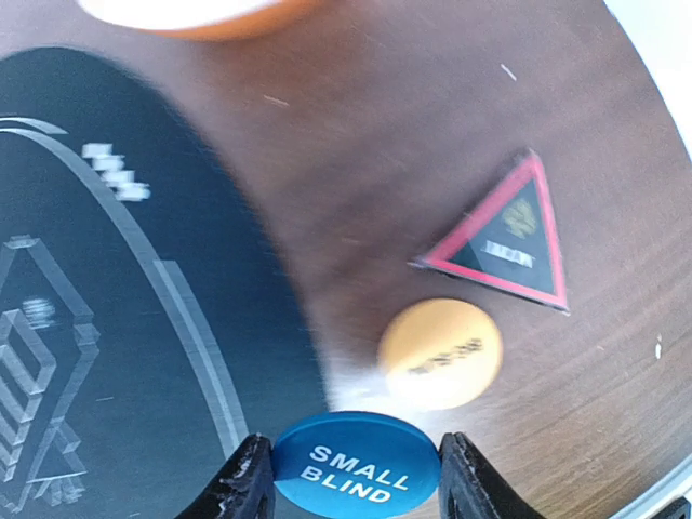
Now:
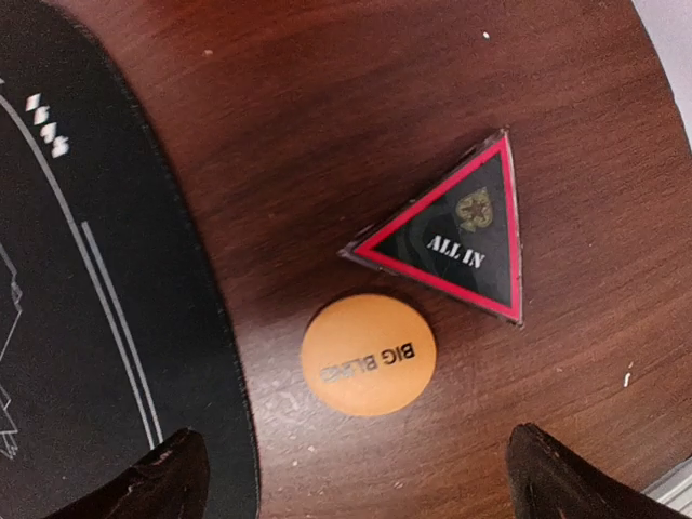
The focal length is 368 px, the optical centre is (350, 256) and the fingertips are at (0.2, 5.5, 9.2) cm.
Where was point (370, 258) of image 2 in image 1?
[438, 267]
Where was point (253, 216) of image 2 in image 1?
[331, 241]
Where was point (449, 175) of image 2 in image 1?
[495, 191]
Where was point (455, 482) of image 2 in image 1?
[523, 464]
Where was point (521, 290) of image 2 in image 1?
[564, 281]
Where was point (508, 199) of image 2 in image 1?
[545, 206]
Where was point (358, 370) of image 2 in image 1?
[433, 368]
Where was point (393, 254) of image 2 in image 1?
[457, 262]
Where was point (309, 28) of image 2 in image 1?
[365, 78]
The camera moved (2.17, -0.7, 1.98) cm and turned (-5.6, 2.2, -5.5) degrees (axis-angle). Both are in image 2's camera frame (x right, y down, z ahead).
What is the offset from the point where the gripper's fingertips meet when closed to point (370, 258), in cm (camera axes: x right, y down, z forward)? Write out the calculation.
In image 1: (438, 267)
Lens distortion: small
With the camera's turn undone = (438, 267) rotated by (5.6, -2.2, 5.5) degrees = (424, 239)
Parallax in x = 424 - 370 = 54 px
Pixels from centre = 424 - 350 = 74 px
Depth = (focal length × move right - pixels from centre × move ahead) / parallax = (368 × 2.17 - 74 × 1.98) / 54 = (798.56 - 146.52) / 54 = 652.04 / 54 = 12.1 cm
Right of the camera = (x - centre x) × depth / focal length = (370 - 350) × 12.1 / 368 = 0.7 cm
Down from the camera = (y - centre y) × depth / focal length = (258 - 256) × 12.1 / 368 = 0.1 cm
Offset = (right, down, depth) - fingertips = (0.7, 0.1, 12.1) - (0.2, 5.5, 9.2) = (0.5, -5.4, 2.9) cm
Is that point where the fingertips would close? no
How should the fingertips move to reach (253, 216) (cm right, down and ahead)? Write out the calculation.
In image 1: (331, 241)
Lens distortion: small
With the camera's turn undone = (331, 241) rotated by (5.6, -2.2, 5.5) degrees = (320, 202)
Parallax in x = 320 - 253 = 67 px
Pixels from centre = 320 - 350 = -30 px
Depth = (focal length × move right - pixels from centre × move ahead) / parallax = (368 × 2.17 - (-30) × 1.98) / 67 = (798.56 - (-59.4)) / 67 = 857.96 / 67 = 12.8 cm
Right of the camera = (x - centre x) × depth / focal length = (253 - 350) × 12.8 / 368 = -3.4 cm
Down from the camera = (y - centre y) × depth / focal length = (216 - 256) × 12.8 / 368 = -1.4 cm
Offset = (right, down, depth) - fingertips = (-3.4, -1.4, 12.8) - (0.2, 5.5, 9.2) = (-3.6, -6.9, 3.6) cm
Is that point where the fingertips would close? no
